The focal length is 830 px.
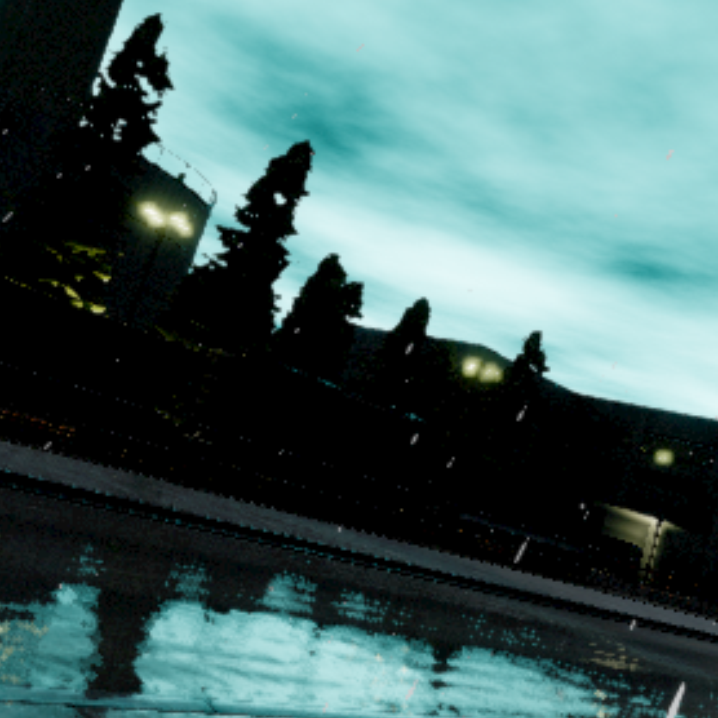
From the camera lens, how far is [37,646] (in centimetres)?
934

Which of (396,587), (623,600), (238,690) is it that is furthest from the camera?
(623,600)

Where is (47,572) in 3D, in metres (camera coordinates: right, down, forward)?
(-4.61, 3.10, 12.50)

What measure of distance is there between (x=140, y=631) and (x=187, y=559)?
5930 mm

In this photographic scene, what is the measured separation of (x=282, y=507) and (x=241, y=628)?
19208 mm

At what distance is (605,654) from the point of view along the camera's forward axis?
2401 cm

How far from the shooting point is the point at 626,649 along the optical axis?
26.7m

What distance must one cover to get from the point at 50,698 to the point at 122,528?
11.0 m

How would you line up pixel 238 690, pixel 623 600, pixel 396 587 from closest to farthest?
pixel 238 690 < pixel 396 587 < pixel 623 600

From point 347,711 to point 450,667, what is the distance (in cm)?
610

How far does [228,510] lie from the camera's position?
82.7ft

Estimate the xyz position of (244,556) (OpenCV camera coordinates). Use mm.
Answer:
(-2700, 4499, 19703)

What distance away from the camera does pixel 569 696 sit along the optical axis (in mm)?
16658

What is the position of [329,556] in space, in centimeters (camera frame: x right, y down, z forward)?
(-89, 551, 2421)

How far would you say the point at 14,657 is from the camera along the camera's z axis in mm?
8816

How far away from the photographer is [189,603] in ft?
44.6

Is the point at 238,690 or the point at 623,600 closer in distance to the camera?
the point at 238,690

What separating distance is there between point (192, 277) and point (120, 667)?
35354 mm

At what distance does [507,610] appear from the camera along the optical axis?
26.2m

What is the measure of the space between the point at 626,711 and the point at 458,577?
11668 mm

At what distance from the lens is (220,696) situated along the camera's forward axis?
9849 millimetres

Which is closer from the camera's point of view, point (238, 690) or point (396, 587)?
point (238, 690)
